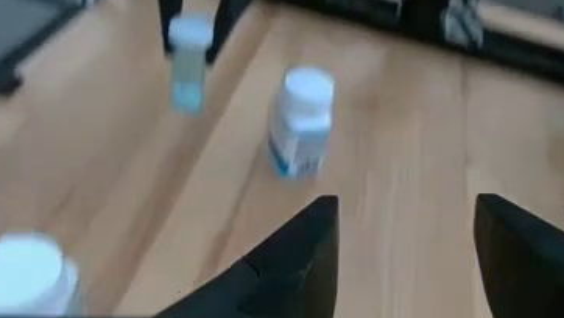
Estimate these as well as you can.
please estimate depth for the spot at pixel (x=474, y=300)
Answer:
The depth is 36.4 cm.
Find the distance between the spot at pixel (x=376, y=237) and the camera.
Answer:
Depth: 39.4 cm.
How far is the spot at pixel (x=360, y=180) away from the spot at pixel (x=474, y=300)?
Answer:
Looks like 13.6 cm.
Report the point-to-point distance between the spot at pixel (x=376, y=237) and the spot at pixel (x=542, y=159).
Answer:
I get 22.8 cm.
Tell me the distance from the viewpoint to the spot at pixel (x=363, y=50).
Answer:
Around 58.8 cm.
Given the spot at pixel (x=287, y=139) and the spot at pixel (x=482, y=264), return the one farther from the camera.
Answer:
It's the spot at pixel (x=287, y=139).
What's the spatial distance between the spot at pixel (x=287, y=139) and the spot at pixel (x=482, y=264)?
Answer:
It's about 30.2 cm.
